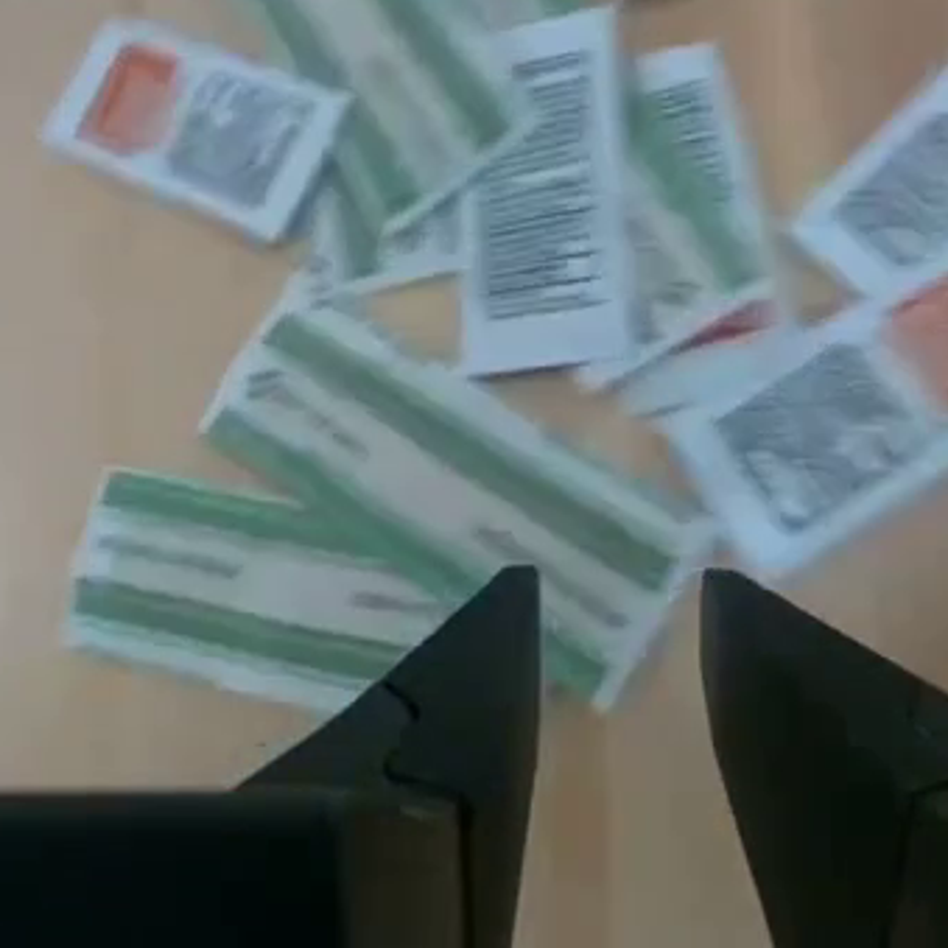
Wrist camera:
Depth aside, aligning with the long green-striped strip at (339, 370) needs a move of 4.6 cm left and 1.1 cm up.
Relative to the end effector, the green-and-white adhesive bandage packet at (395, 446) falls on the left.
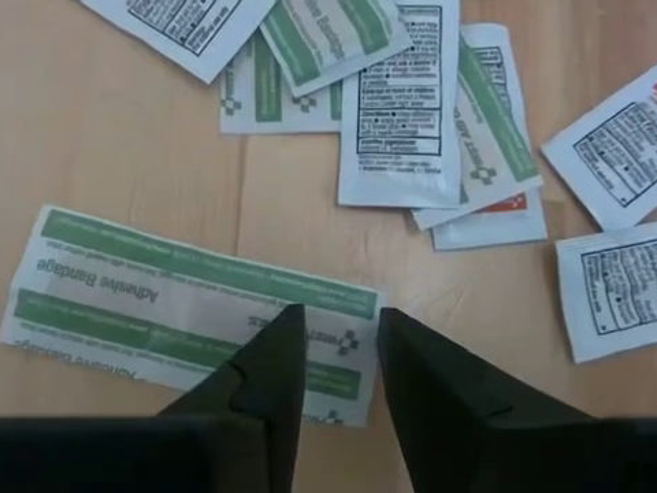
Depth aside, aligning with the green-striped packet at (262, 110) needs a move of 2.0 cm left and 4.9 cm up.
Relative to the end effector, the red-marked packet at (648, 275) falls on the right.
